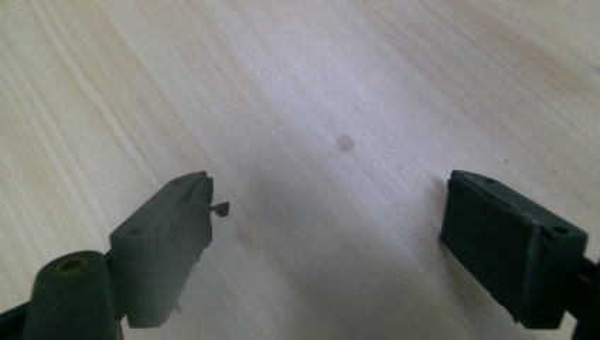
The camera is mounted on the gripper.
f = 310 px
- the point at (x=367, y=102) camera distance: 11.3 centimeters
- range to the point at (x=135, y=224): 6.6 centimeters
- the point at (x=156, y=318) camera depth: 6.6 centimeters
- the point at (x=261, y=85) distance to camera: 12.1 centimeters
- farther object (the point at (x=559, y=156) | the point at (x=20, y=148)): the point at (x=20, y=148)
- the point at (x=503, y=54) observed depth: 10.9 centimeters
